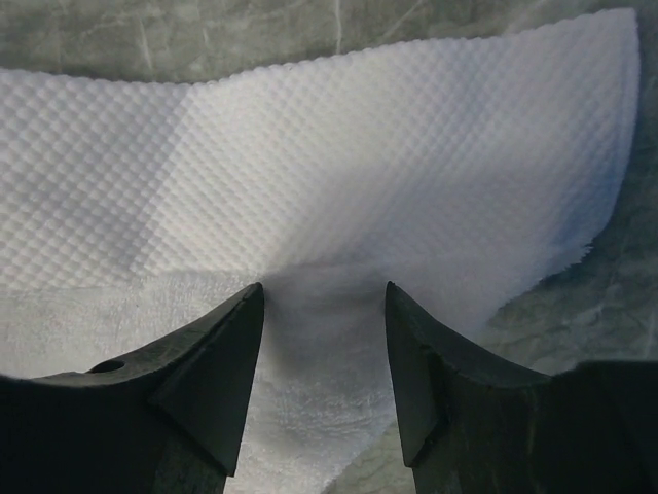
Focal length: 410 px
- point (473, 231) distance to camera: 15 cm
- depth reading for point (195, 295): 16 cm
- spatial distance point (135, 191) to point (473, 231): 13 cm
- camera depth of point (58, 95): 14 cm
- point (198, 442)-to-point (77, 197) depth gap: 6 cm
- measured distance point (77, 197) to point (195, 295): 6 cm
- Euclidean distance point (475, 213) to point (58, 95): 15 cm
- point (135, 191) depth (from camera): 15 cm
